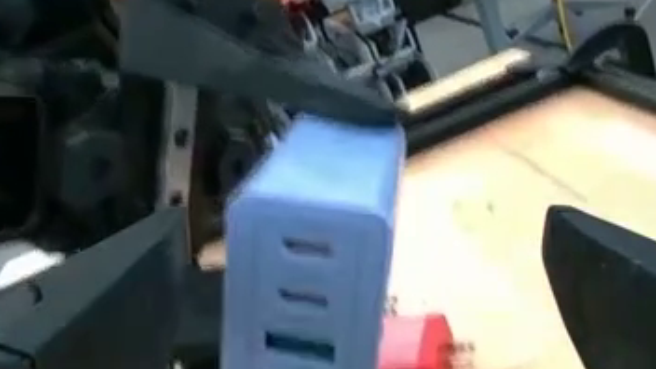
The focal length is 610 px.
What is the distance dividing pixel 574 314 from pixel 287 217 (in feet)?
0.158

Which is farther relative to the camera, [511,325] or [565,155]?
[565,155]

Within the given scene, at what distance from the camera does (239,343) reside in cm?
10.7

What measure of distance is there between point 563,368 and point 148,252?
0.310 metres

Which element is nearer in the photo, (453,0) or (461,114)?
(461,114)

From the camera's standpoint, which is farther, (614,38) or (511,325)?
(614,38)

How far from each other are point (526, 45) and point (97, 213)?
10.211ft

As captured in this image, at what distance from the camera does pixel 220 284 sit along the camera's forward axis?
6.52 inches

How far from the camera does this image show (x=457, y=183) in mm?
552

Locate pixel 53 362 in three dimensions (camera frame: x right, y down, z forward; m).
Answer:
(-0.028, 0.018, 0.063)

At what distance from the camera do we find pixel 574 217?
0.329 feet

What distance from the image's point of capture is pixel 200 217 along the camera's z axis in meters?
0.195

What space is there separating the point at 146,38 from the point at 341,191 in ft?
0.276

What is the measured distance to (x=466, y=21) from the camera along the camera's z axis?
366.0 centimetres

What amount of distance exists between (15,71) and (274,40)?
7.5 centimetres

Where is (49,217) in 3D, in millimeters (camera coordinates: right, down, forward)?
(-84, 10, 179)

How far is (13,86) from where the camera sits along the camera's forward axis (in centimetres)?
16.6

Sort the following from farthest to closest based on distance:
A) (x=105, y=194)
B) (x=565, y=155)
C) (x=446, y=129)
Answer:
(x=446, y=129) > (x=565, y=155) > (x=105, y=194)

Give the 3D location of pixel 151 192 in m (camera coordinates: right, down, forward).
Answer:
(-0.055, 0.002, 0.186)

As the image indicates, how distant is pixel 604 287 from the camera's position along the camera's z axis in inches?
3.55

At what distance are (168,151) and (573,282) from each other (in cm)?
12.2

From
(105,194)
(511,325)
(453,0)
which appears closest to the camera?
(105,194)

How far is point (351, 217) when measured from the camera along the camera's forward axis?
9.6 cm
